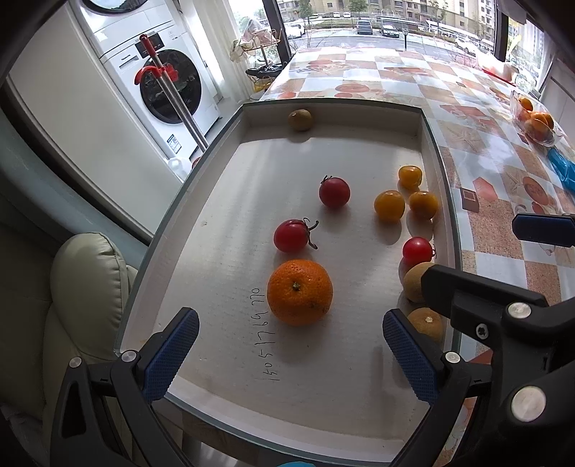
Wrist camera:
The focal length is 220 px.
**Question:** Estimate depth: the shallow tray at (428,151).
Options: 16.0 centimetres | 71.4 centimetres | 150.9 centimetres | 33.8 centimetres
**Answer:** 16.0 centimetres

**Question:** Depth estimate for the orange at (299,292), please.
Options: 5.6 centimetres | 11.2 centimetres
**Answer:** 11.2 centimetres

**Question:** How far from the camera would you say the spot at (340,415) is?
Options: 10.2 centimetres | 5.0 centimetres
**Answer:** 10.2 centimetres

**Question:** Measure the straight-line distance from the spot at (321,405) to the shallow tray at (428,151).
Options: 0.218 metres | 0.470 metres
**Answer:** 0.218 metres

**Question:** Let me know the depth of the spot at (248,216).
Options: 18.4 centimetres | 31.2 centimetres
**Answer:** 18.4 centimetres

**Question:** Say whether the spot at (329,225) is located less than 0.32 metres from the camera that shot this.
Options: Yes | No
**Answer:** Yes

